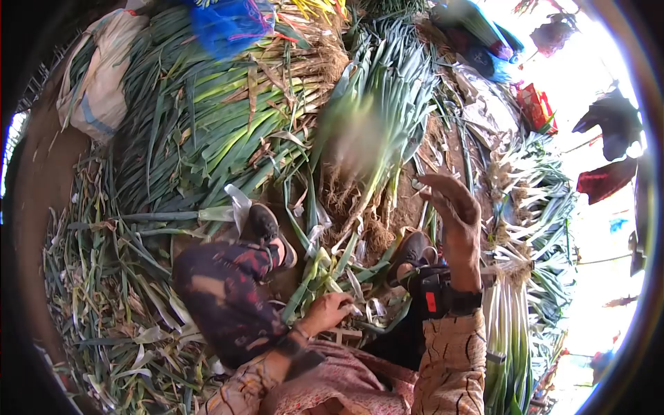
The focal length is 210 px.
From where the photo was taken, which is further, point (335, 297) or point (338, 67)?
point (338, 67)

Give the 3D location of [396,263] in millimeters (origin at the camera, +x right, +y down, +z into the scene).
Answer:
(250, 225, 725)

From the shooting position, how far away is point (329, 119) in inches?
30.75

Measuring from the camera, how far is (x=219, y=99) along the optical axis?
621mm

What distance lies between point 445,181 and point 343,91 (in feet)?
2.010

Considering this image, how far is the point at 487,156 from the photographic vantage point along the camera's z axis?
0.950 meters

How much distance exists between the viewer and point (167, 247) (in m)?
0.638

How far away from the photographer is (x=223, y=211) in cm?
71.7

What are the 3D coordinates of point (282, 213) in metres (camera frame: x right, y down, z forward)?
(-0.164, 0.042, 0.761)

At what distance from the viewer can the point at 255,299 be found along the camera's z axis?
0.352 m

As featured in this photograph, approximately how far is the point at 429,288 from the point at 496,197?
98.7 cm

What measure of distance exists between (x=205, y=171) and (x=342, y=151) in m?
0.503

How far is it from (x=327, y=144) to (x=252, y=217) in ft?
1.251

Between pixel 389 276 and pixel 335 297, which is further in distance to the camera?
pixel 389 276

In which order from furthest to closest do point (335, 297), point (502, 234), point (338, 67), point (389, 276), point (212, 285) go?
point (502, 234), point (389, 276), point (338, 67), point (335, 297), point (212, 285)

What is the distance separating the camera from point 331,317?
37.3 centimetres

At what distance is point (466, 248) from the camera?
21.2cm

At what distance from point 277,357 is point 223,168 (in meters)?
0.633

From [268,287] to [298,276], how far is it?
11.7 centimetres

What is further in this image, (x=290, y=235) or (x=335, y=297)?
(x=290, y=235)

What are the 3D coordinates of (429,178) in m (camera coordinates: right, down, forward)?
(0.128, -0.030, 0.244)

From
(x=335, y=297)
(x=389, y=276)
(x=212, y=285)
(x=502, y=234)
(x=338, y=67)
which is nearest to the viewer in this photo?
(x=212, y=285)

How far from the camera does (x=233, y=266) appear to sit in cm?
34.7
